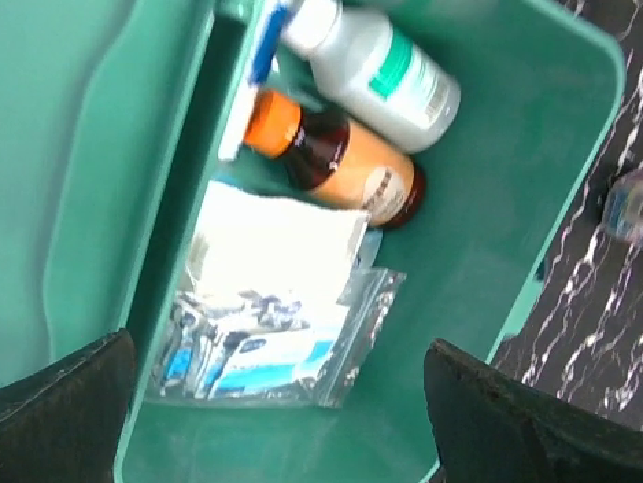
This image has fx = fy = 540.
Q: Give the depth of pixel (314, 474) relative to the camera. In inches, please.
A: 9.7 inches
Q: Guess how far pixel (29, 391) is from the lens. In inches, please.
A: 3.6 inches
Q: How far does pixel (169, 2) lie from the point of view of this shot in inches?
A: 6.5 inches
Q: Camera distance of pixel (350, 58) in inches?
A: 9.9 inches
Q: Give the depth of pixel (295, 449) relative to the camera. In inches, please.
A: 10.2 inches
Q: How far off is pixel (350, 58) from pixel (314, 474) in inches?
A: 7.6 inches
